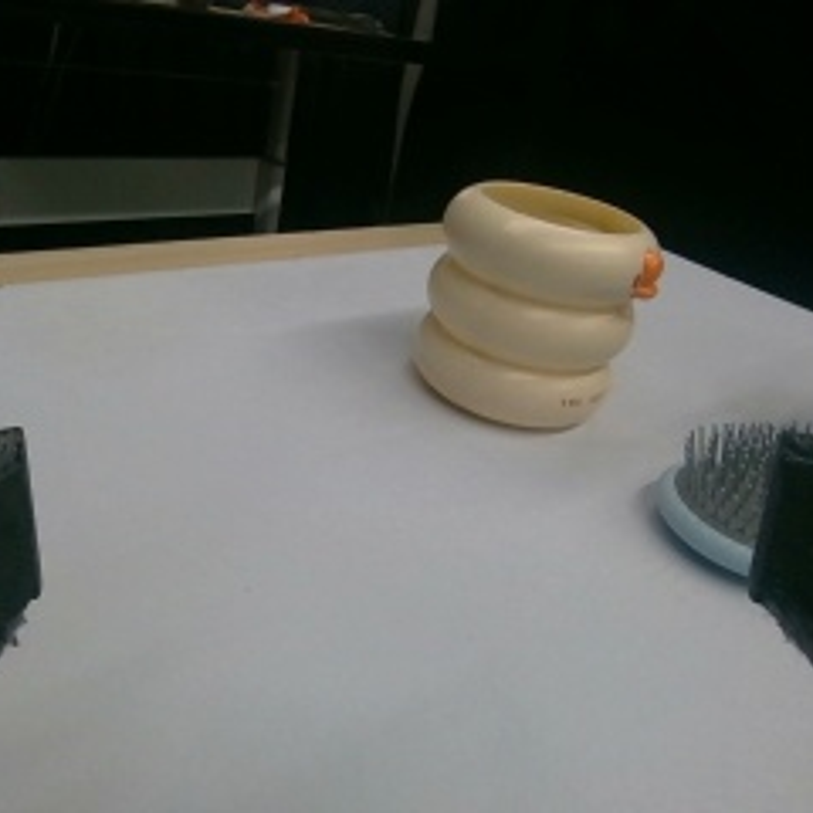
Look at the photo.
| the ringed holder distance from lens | 32.9 cm. |
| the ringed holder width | 9.9 cm. |
